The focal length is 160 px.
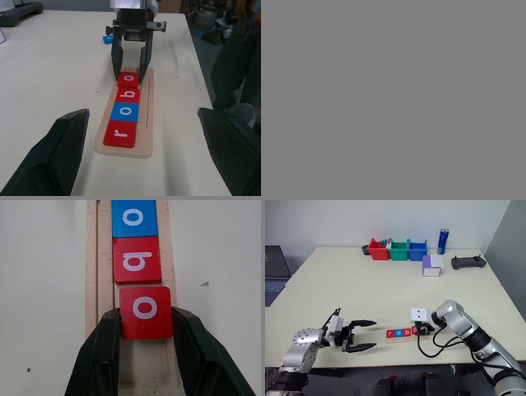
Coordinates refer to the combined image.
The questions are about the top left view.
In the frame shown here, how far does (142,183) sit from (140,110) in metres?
0.09

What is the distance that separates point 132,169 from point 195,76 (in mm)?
196

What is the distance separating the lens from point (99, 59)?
321mm

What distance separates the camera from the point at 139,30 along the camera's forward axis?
226 millimetres

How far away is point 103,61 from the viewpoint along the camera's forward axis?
12.21 inches

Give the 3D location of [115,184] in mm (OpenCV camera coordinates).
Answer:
(-14, 77, 144)

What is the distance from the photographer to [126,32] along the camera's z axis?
0.781ft

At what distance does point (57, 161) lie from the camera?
6.2 centimetres

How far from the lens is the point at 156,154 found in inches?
6.60

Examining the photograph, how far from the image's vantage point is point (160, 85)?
0.851ft

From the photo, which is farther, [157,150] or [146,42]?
[146,42]

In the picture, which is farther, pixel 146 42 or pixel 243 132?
pixel 146 42

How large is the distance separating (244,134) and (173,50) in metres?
0.32

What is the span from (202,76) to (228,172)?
23.0 cm

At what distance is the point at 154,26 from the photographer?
0.23 m

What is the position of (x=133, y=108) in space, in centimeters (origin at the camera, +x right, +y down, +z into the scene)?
(0.3, 1.2, 19.9)

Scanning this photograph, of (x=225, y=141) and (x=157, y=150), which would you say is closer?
(x=225, y=141)

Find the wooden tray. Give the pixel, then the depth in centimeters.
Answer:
(148, 106), 21.6 centimeters
